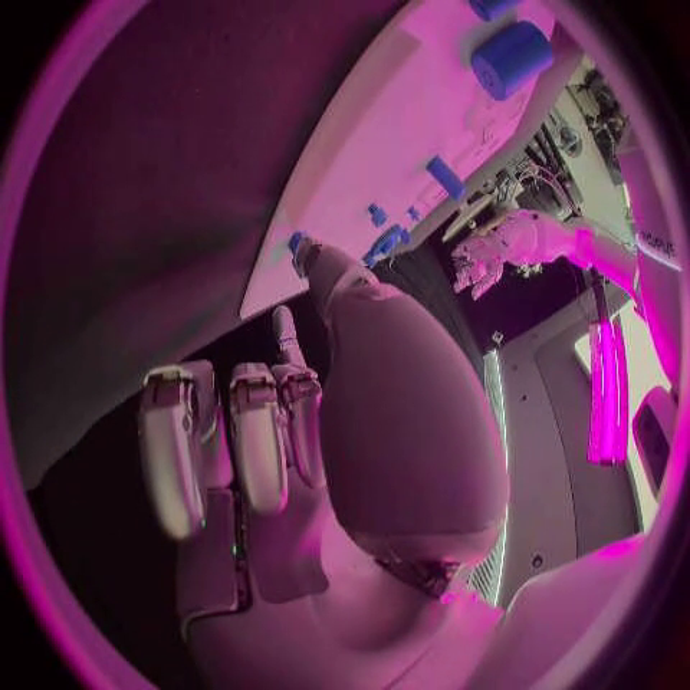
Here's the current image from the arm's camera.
The 3D distance between pixel 361,157 and pixel 362,243 comes to 6.9 inches.
Pixel 341,130 sits 2.8 inches from the camera.
Of pixel 408,214 and pixel 288,246, the more remote from the camera is pixel 408,214.
The Euclidean distance from pixel 232,324 to pixel 408,214 measures 11.8 inches.
Measured from the camera, pixel 362,243 is 10.2 inches away.
